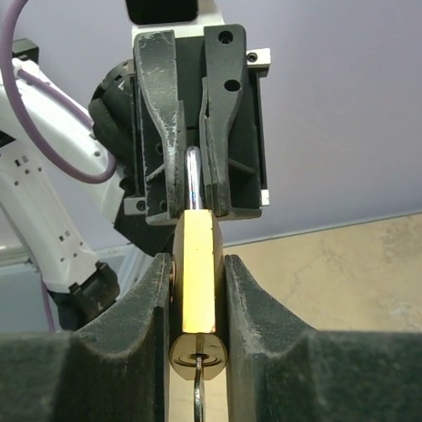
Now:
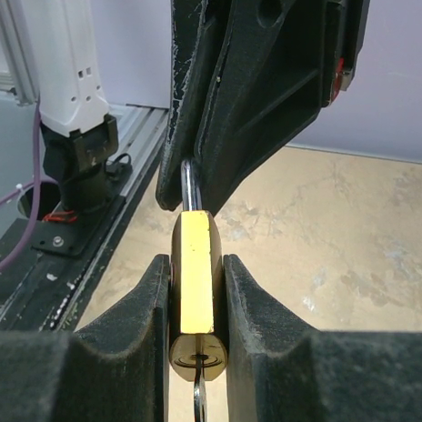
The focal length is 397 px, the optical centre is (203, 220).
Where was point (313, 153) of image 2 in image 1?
[300, 237]
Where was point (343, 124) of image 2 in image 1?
[319, 203]
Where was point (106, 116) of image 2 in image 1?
[98, 264]
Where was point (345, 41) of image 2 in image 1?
moved
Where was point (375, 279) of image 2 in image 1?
hidden
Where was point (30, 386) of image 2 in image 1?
on the gripper
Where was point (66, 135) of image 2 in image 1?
[67, 291]
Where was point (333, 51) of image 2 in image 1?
moved
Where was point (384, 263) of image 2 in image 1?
[391, 323]
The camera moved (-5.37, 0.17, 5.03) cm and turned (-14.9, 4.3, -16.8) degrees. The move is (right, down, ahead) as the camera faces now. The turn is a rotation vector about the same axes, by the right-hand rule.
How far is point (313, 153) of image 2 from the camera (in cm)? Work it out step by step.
Match in image 1: (300, 237)
Lens distortion: small
With the camera's turn undone = (300, 237) rotated by (14.9, -4.3, 16.8) degrees = (276, 158)
Shift in x = 276 − 313 = -37 px
Pixels from centre = 276 − 203 = 73 px
Depth = (focal length × move right − pixels from centre × move ahead) / shift = (397 × (-5.37) − 73 × 5.03) / (-37) = (-2131.89 − 367.19) / (-37) = -2499.08 / (-37) = 67.5 cm
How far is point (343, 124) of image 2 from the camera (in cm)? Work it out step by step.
Match in image 1: (319, 203)
Lens distortion: small
With the camera's turn undone = (319, 203) rotated by (14.9, -4.3, 16.8) degrees = (306, 130)
Shift in x = 306 − 343 = -37 px
Pixels from centre = 306 − 203 = 103 px
Depth = (focal length × move right − pixels from centre × move ahead) / shift = (397 × (-5.37) − 103 × 5.03) / (-37) = (-2131.89 − 518.09) / (-37) = -2649.98 / (-37) = 71.6 cm
